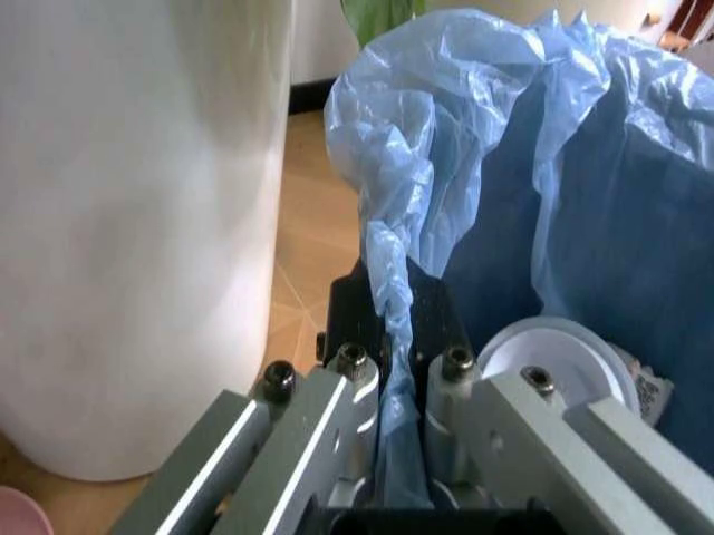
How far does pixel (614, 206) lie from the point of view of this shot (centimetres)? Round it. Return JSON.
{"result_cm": 18}
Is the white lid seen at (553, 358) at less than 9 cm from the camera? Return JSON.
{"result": false}
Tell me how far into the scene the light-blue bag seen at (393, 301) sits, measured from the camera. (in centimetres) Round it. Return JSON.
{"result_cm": 11}
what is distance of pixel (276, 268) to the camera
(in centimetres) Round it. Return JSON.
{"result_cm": 67}
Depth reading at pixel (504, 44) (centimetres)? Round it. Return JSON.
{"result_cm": 12}
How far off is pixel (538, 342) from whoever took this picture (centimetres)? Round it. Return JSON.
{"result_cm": 21}
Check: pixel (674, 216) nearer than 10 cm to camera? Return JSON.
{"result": false}
